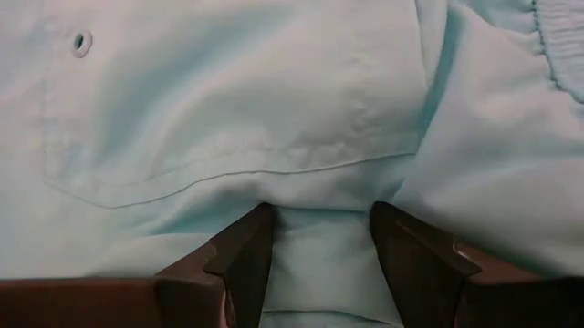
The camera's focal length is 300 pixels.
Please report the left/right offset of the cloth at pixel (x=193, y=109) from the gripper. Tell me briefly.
Just about 2.0 inches left.

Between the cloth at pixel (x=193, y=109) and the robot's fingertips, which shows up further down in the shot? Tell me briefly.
The robot's fingertips are further down in the shot.

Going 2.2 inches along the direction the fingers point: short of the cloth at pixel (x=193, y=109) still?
nope

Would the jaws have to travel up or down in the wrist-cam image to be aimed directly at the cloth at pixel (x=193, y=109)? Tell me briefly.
Up, in the camera frame.

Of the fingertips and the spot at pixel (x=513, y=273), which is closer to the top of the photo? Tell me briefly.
The fingertips are nearer the top of the photo than the spot at pixel (x=513, y=273).

